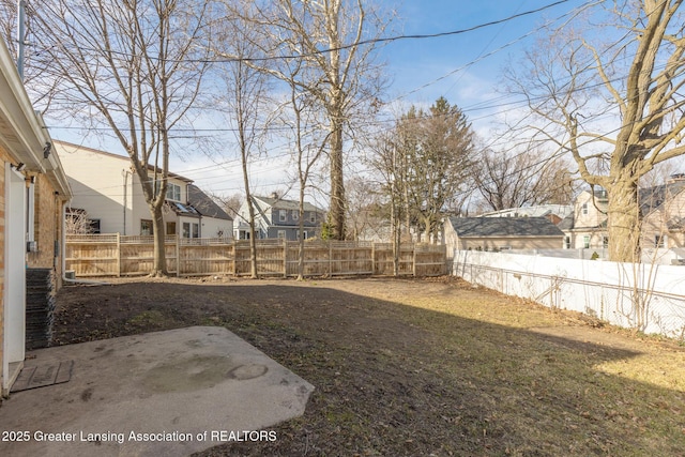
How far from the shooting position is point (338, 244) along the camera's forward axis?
14.6 metres

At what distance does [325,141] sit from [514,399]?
37.4 feet

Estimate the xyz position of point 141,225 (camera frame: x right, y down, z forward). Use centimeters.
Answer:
(-1115, -18, 1836)

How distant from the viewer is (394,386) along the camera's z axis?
11.4 feet

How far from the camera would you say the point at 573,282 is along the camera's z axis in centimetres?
845

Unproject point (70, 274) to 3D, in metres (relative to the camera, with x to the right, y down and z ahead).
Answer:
(-8.27, 1.40, 10.03)

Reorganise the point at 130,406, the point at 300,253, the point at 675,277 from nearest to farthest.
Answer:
the point at 130,406, the point at 675,277, the point at 300,253

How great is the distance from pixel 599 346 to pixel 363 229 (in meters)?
24.4

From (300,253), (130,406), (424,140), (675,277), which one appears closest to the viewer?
(130,406)

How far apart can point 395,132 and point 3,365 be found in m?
15.1

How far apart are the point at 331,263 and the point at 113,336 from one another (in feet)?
33.2

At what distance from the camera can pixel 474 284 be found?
43.6 ft

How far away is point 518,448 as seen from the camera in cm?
259

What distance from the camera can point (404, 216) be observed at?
2283 cm

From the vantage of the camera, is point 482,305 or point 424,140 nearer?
point 482,305

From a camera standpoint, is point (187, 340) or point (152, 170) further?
point (152, 170)

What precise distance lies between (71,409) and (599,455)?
423cm

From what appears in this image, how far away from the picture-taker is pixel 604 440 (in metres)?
2.85

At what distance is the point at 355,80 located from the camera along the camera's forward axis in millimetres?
13914

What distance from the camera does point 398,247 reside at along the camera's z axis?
49.2 ft

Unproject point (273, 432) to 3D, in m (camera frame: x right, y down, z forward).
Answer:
(-0.51, 1.50, 2.42)

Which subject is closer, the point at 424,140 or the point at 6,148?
the point at 6,148

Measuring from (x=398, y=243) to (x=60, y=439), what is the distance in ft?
44.3
